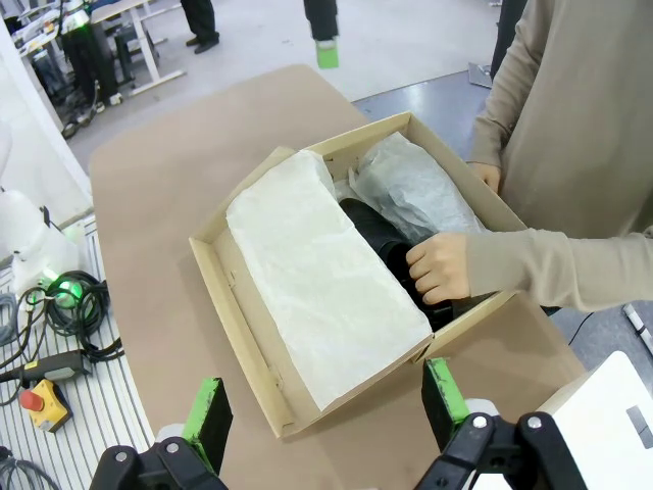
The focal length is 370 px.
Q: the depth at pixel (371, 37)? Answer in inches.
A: Approx. 94.4in.
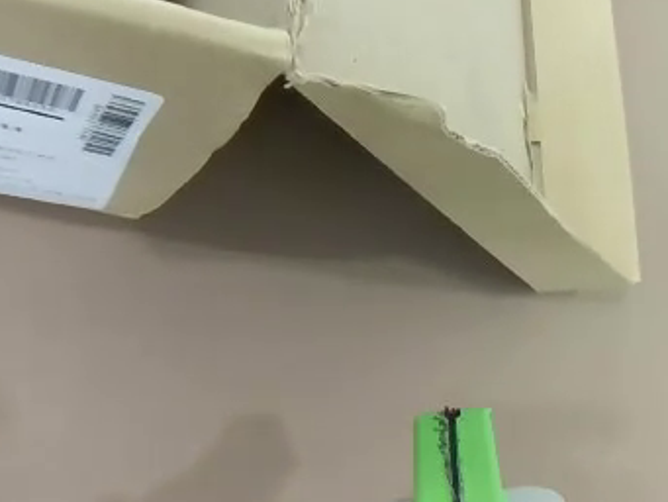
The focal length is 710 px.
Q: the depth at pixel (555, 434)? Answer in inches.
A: Approx. 11.5in.
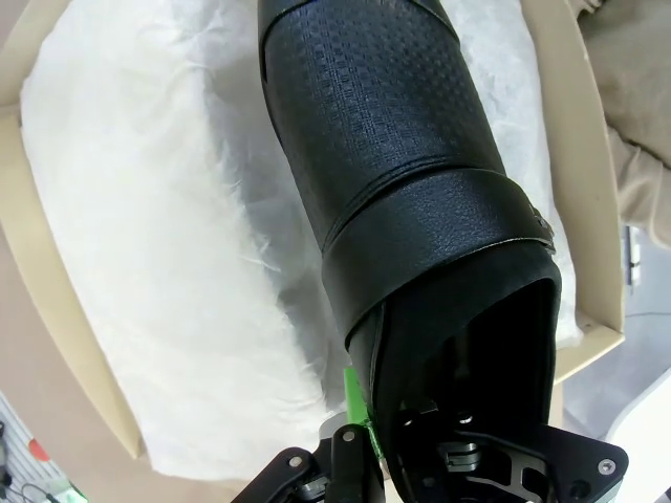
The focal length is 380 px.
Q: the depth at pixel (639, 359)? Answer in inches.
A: Approx. 56.8in.
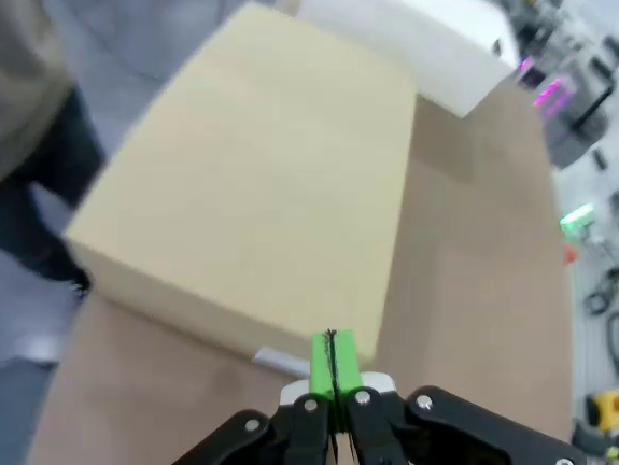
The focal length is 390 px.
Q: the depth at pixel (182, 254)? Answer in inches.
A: Approx. 9.3in.
